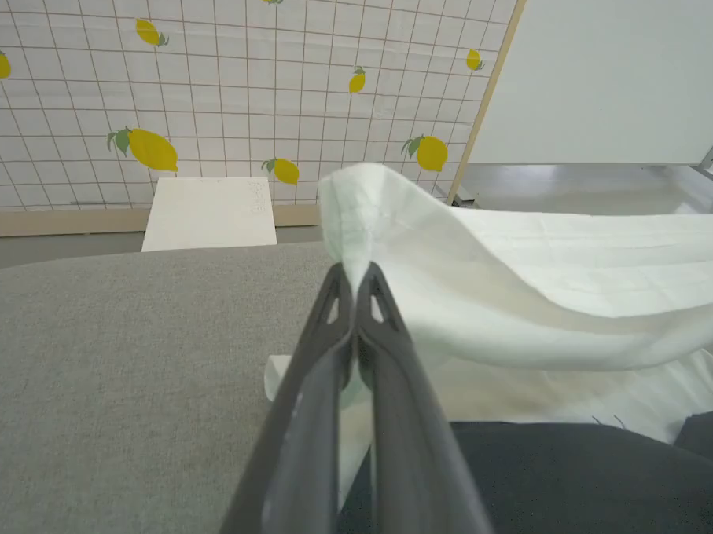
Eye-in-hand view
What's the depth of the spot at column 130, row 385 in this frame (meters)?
Estimated at 0.238 m.

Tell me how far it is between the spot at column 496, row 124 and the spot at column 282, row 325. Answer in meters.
About 1.009 m, straight-line.

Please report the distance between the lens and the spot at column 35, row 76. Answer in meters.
Estimated at 0.563 m.

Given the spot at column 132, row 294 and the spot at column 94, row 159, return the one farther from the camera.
That would be the spot at column 94, row 159.

